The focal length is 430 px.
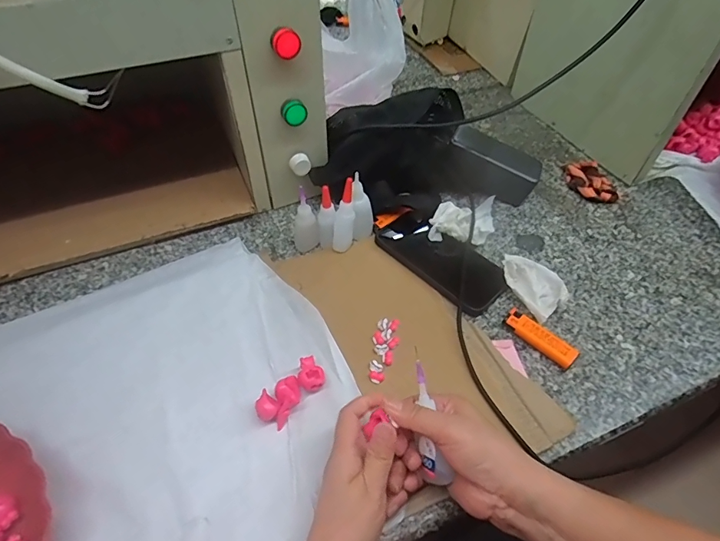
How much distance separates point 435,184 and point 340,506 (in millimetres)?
447

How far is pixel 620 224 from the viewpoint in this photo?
0.591 meters

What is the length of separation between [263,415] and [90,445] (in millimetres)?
147

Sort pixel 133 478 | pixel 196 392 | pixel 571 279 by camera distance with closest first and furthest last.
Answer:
pixel 133 478 < pixel 196 392 < pixel 571 279

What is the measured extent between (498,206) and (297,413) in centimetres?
39.9

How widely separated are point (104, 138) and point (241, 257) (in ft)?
1.059

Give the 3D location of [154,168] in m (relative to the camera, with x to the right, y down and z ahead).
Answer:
(-0.301, -0.149, 0.632)

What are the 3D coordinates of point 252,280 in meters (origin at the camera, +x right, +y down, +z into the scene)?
(-0.123, 0.012, 0.494)

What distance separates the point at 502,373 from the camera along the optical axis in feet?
1.457

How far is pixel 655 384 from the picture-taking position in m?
0.442

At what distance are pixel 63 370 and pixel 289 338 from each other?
0.697 feet

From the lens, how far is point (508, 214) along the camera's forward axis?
0.604 metres

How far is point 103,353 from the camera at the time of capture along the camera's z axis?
16.62 inches

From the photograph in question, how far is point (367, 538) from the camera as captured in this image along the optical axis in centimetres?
28.9

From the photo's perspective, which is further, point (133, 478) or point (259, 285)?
point (259, 285)

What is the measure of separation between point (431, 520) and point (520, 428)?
11.8 cm

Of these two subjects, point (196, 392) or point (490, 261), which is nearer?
point (196, 392)

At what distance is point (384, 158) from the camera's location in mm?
580

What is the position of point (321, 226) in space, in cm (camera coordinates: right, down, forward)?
(-4.8, -5.4, 52.9)

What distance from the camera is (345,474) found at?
0.313m

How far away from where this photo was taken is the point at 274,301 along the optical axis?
47.8 centimetres

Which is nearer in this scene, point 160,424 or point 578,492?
point 578,492

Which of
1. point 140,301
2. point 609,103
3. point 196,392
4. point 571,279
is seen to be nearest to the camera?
point 196,392
